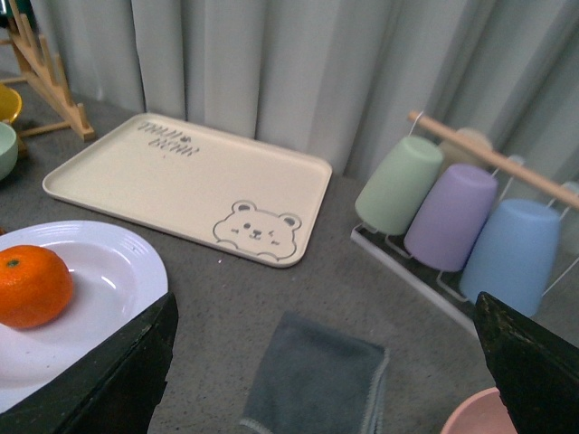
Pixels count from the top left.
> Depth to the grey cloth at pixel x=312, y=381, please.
Close to 34.4 centimeters.
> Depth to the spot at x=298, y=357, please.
Close to 36.0 centimeters.
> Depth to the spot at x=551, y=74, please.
Close to 51.5 centimeters.
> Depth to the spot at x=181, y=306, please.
Close to 39.9 centimeters.
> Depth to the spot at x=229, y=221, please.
Close to 50.9 centimeters.
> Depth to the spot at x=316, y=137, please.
Close to 62.6 centimeters.
